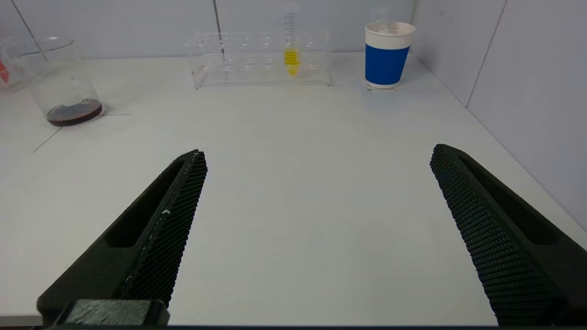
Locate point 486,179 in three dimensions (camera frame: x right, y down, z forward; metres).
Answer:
(0.062, 0.004, 0.097)

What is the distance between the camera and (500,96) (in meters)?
0.371

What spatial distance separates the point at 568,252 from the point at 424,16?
2.021ft

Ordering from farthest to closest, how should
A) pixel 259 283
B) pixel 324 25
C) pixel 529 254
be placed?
pixel 324 25, pixel 259 283, pixel 529 254

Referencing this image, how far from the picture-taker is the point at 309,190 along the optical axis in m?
0.312

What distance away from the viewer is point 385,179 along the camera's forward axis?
32.3 centimetres

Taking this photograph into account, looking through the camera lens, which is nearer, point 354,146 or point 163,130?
point 354,146

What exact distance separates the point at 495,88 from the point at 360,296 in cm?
32.7

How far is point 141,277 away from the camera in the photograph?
72 millimetres

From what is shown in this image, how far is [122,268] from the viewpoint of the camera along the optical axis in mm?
69

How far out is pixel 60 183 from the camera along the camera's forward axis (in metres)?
0.330

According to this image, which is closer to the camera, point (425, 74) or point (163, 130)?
point (163, 130)

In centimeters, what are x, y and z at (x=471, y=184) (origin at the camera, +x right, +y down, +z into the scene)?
(5.6, 0.5, 9.5)

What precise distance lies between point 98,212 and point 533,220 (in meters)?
0.337

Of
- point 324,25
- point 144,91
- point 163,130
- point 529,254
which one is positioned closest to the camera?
point 529,254

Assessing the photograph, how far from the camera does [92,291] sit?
0.211ft

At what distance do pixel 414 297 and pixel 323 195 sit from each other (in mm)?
125

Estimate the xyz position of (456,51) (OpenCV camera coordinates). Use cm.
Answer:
(25.3, -18.5, 46.9)

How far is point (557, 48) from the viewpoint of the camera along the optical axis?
0.288m

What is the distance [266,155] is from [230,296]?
0.585 ft

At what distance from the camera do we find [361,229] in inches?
10.64

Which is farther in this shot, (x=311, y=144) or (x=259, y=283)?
(x=311, y=144)

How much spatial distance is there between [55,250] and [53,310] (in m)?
0.258
